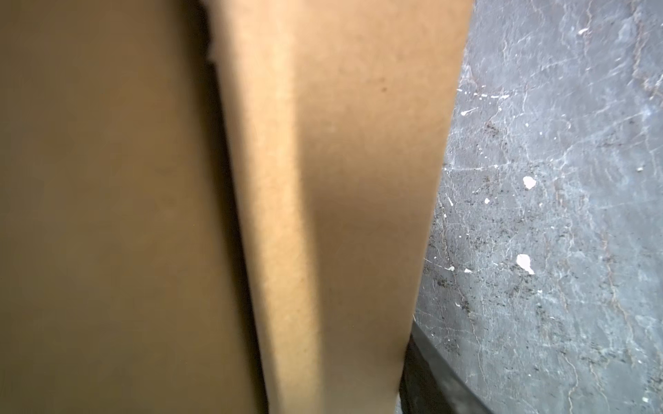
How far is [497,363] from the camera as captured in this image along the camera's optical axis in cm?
17.8

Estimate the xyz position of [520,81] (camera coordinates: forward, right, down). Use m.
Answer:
(0.156, 0.128, -0.072)

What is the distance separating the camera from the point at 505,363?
0.174m

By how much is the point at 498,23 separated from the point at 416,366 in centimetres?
20.9

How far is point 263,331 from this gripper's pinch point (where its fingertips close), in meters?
0.047

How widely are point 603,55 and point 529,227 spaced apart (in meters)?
0.099

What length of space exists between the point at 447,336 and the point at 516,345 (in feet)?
0.165

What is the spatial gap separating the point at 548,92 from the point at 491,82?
3.4cm

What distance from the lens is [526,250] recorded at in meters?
0.160

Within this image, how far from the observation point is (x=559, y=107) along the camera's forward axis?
5.64 inches

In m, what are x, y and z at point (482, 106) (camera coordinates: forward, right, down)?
(0.173, 0.113, -0.063)

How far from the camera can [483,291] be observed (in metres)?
0.182

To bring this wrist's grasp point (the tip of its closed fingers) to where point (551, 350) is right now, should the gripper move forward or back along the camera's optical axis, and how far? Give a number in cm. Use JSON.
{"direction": "forward", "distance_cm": 6.0}

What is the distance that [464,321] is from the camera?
0.636 ft

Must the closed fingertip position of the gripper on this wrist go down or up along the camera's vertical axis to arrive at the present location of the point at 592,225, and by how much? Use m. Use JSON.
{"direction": "up", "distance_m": 0.035}

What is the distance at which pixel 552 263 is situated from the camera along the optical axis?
0.151 meters

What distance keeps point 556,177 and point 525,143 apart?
2.7 cm

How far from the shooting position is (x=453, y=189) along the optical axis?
0.194m

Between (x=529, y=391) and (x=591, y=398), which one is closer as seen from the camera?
(x=591, y=398)

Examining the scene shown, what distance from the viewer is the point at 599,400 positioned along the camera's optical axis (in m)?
0.140

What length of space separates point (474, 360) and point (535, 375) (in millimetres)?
39

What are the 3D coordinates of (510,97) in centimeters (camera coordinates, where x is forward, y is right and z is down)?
(16.1, 12.5, -6.4)

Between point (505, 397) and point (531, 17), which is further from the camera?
point (505, 397)

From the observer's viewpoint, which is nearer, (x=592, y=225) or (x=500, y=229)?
(x=592, y=225)

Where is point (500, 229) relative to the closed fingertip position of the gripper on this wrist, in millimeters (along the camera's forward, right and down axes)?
(77, 126, -28)
